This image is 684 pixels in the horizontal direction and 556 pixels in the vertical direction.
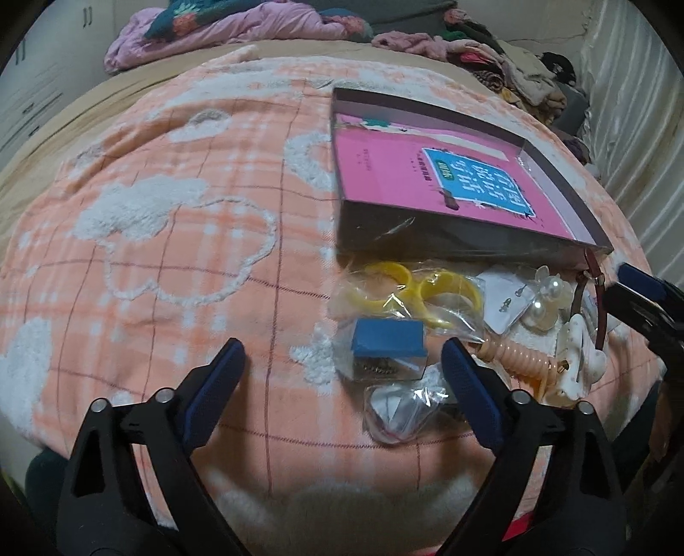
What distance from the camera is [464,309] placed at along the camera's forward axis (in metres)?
0.132

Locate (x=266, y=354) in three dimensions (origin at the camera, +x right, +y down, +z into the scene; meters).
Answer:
(-0.037, 0.041, 0.123)

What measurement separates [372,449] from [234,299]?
10.6cm

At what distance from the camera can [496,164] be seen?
27.9 centimetres

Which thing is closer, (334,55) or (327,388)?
(327,388)

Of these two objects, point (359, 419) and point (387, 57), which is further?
point (387, 57)

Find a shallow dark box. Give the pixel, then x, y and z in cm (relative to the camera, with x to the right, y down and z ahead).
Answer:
(427, 239), at (5.1, -1.9, 14.9)

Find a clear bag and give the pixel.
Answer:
(402, 410)

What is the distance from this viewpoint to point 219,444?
0.319 ft

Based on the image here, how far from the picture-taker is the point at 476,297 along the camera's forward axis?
13.2 cm

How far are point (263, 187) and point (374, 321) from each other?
139 mm

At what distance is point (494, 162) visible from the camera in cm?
28.2

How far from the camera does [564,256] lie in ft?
0.554

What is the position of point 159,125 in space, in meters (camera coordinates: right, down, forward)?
(-0.213, -0.171, 0.217)

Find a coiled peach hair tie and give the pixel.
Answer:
(517, 359)

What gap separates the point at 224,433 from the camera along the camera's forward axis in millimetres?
101

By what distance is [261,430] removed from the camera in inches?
4.12

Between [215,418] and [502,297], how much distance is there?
16.6cm

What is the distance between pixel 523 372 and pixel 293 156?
0.798ft

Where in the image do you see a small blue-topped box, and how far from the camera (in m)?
(387, 340), 0.097 m
